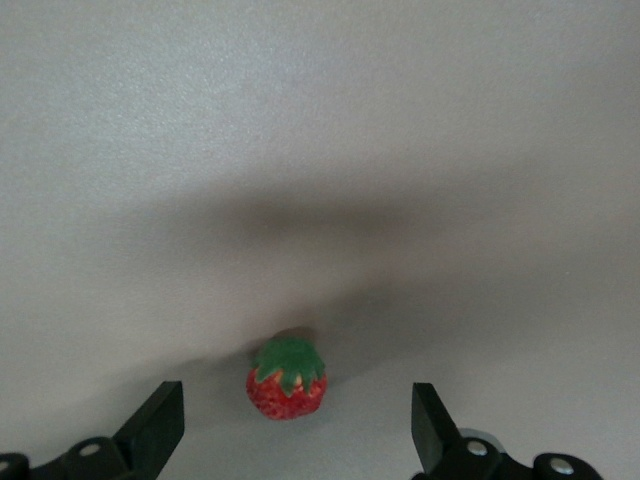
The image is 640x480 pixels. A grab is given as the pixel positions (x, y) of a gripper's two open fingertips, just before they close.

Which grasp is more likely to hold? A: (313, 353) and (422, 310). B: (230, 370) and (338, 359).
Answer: B

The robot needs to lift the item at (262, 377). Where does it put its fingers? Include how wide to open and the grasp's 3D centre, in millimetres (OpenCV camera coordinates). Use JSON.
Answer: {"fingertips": [[230, 392], [342, 352]], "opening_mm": 49, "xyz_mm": [-15, 53, 160]}

